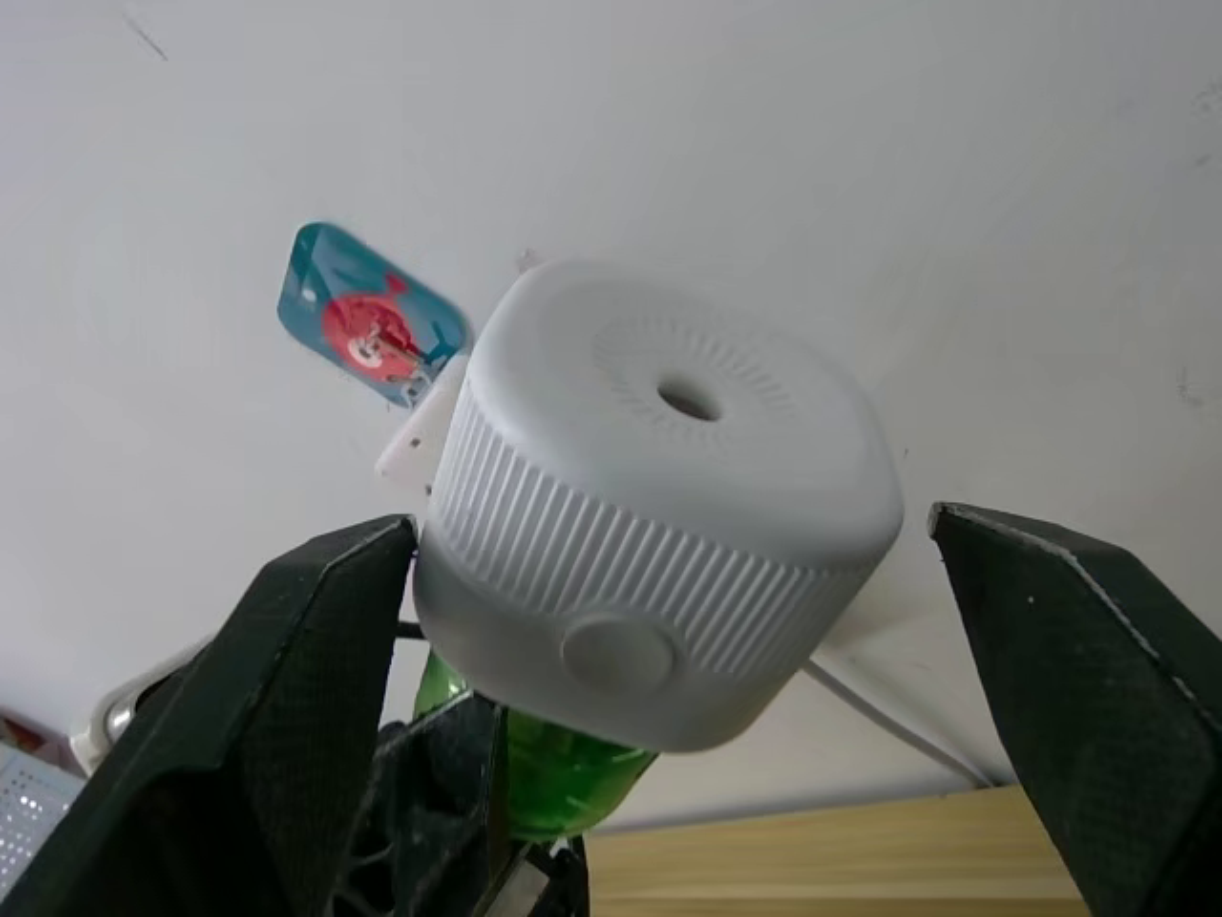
Input: how wide is the mosquito repellent heater at (663, 507), more than 0.04 m?
[A] Yes
[B] No
Output: A
Input: Report the depth value at the mosquito repellent heater at (663, 507).
[A] 0.123 m
[B] 0.078 m
[C] 0.050 m
[D] 0.032 m
Output: B
